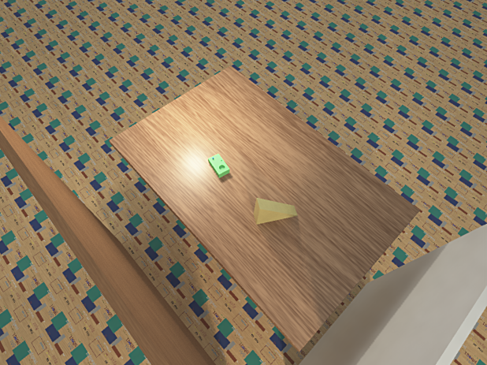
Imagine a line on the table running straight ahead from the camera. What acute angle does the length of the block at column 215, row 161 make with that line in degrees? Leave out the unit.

37

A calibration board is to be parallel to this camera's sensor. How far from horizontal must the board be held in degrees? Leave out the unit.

30

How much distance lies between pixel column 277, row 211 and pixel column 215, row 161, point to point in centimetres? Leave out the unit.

32.8

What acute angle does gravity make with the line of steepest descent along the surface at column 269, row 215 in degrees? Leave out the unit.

0

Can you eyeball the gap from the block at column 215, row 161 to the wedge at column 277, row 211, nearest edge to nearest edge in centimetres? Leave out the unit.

19.8

